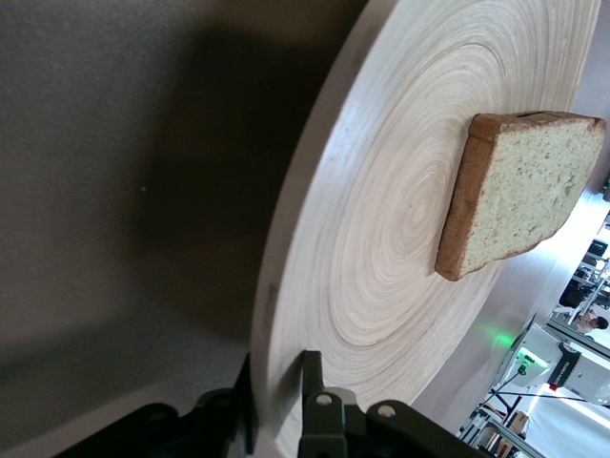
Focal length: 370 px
**Question:** distance from camera to pixel 273,427 in centimetres?
**Answer:** I'd say 13.0cm.

**Question:** Distance of pixel 148,365 from camera < 20cm?
**Answer:** yes

**Question:** Please determine how far apart pixel 273,427 and pixel 487,111 are. (Unit: centimetres)
**Answer:** I'd say 19.3cm.

**Question:** I need to know if pixel 111,218 is closer than 24cm to the camera.
**Answer:** yes

**Question:** Is pixel 95,23 in excess of 7cm from the lens?
**Answer:** yes

**Question:** Check: pixel 303,175 nearer than 5cm to camera?
**Answer:** no

